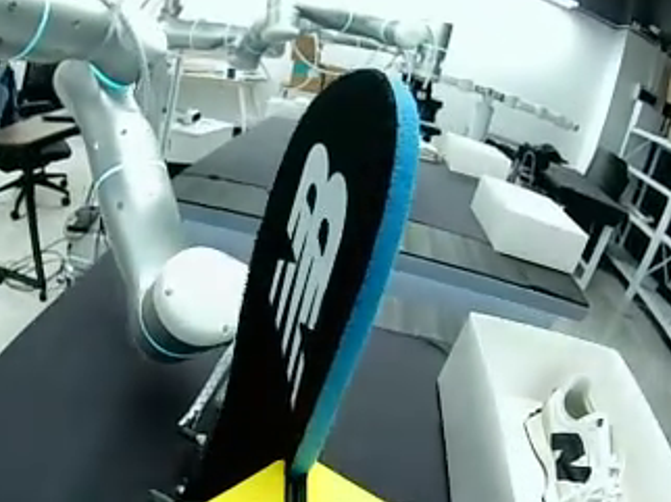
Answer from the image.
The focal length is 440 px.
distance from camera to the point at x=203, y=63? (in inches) 165.2 inches
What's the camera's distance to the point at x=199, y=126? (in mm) 2479 millimeters
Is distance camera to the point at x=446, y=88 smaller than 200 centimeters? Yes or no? no
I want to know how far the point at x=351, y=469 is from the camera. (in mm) 497 millimeters
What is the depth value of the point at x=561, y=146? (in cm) 415.5 centimeters
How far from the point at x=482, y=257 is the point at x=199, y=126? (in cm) 192.4 centimeters
